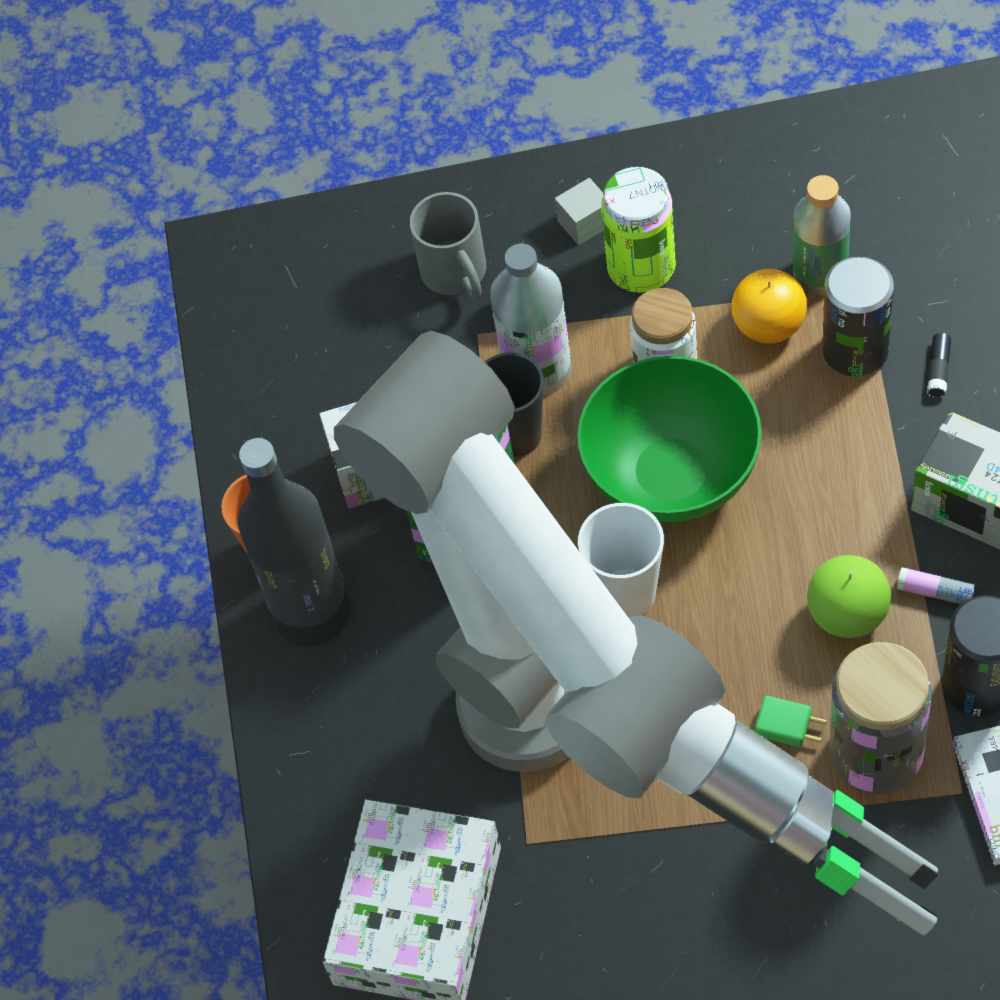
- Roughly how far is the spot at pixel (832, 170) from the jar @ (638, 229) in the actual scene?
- They're about 27 centimeters apart.
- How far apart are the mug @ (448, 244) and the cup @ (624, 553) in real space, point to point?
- They're about 43 centimeters apart.
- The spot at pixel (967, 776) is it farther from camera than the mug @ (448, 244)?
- no
